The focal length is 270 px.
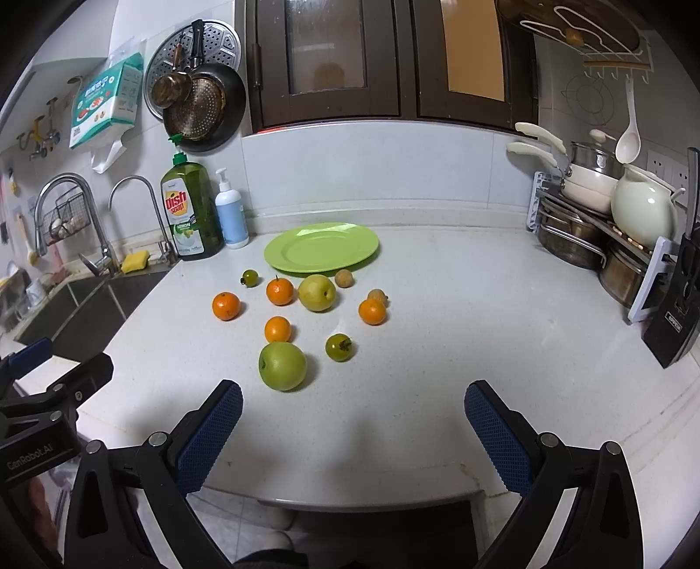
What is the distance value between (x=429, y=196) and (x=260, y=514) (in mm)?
665

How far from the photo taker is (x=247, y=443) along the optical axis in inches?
8.43

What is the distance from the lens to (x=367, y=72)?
0.47m

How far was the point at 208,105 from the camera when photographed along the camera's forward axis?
41.0cm

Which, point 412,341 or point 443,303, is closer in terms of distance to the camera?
point 412,341

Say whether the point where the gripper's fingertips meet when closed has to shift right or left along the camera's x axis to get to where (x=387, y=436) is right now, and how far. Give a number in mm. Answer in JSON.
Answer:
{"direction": "right", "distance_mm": 30}

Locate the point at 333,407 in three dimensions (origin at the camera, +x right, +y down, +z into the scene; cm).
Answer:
(-2.0, 10.4, 24.9)

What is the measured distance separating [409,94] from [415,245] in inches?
15.23

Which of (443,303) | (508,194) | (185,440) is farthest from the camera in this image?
(508,194)

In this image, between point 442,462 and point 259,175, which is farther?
point 259,175

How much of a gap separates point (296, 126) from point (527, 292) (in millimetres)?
584

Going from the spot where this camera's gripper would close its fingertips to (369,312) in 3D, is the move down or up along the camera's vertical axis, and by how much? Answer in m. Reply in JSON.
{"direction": "up", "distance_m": 0.023}

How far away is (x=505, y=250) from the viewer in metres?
0.51

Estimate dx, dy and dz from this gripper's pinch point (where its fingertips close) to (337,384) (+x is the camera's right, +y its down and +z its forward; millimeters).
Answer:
(-18, 51, 142)

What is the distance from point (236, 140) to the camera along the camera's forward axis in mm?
508

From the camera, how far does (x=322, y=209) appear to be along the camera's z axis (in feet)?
2.02

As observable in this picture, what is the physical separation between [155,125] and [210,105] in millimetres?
209

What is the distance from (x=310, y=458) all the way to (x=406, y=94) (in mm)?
721

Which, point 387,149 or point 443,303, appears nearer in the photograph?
point 443,303

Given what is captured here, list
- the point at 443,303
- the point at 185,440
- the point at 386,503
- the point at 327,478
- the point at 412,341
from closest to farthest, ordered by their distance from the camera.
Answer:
1. the point at 185,440
2. the point at 386,503
3. the point at 327,478
4. the point at 412,341
5. the point at 443,303

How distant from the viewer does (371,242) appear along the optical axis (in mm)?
510

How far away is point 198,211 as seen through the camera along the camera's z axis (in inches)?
19.36

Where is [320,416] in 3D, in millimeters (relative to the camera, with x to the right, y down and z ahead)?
(-32, 110, 241)

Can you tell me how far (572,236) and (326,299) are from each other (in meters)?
0.52

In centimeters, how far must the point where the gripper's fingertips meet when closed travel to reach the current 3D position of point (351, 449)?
12.4

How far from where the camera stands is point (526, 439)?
6.4 cm

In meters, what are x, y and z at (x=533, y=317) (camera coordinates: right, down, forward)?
(0.268, 0.024, 0.337)
